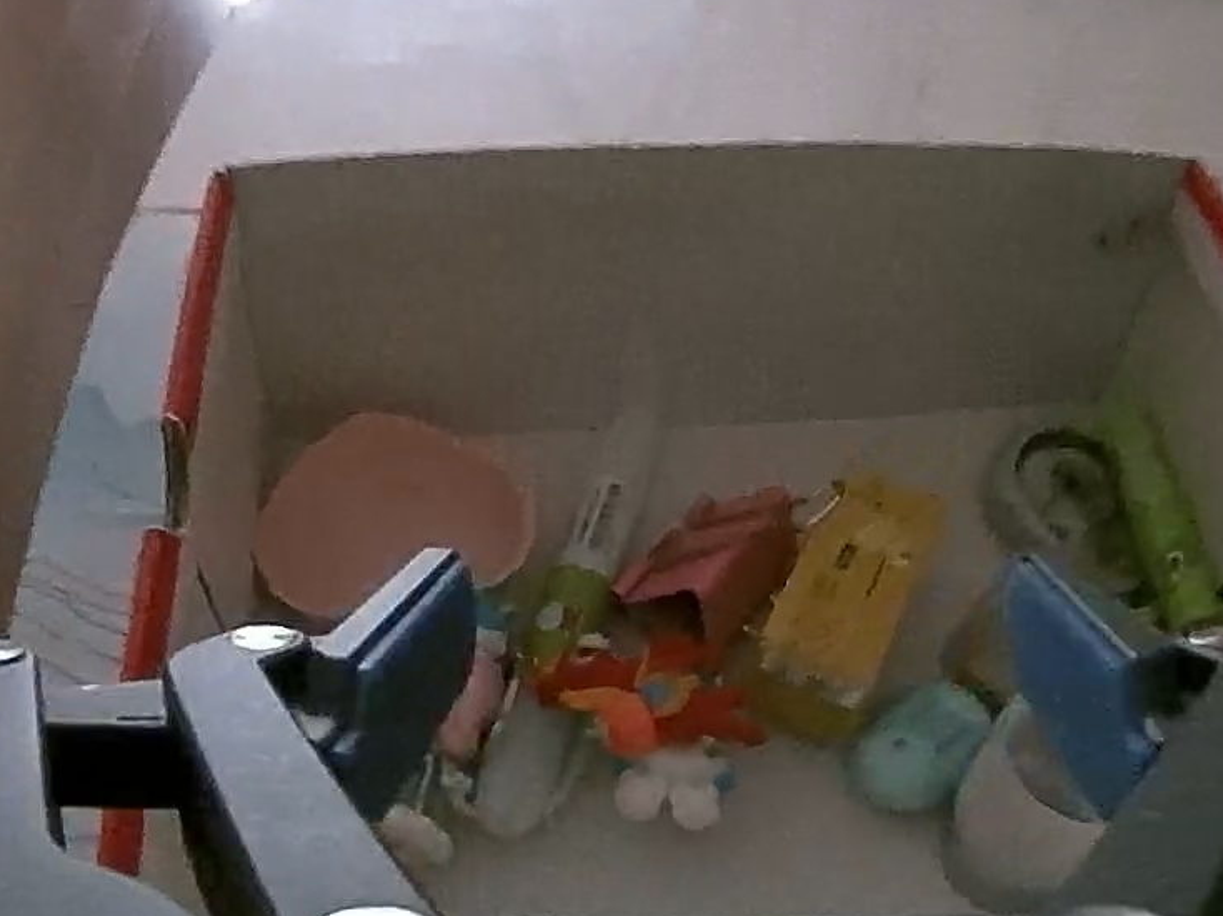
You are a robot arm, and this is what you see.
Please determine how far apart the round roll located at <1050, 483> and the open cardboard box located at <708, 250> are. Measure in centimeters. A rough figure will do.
13 cm

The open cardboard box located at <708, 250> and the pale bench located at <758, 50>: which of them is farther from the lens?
The pale bench

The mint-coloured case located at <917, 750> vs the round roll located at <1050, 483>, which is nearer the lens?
The mint-coloured case

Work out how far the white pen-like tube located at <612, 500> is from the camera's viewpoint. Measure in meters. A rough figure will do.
0.36 m

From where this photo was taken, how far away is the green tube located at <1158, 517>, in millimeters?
356 mm

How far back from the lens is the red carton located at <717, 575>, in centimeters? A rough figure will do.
32 cm

